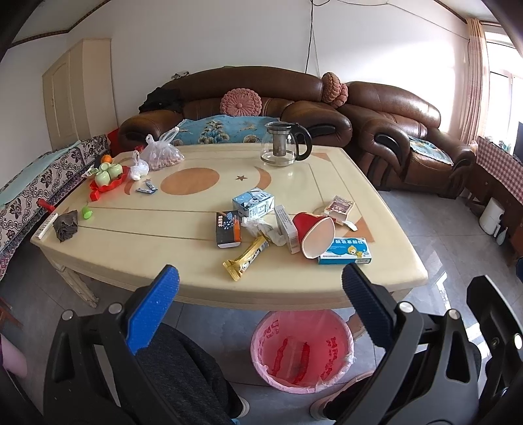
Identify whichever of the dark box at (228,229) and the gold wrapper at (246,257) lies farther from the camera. the dark box
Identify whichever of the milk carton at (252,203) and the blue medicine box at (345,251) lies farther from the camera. the milk carton
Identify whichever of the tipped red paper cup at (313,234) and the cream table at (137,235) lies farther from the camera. the cream table
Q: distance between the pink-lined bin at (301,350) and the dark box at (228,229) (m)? ~0.542 meters
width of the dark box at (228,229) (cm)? ~5.2 centimeters
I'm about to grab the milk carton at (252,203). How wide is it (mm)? ~91 millimeters
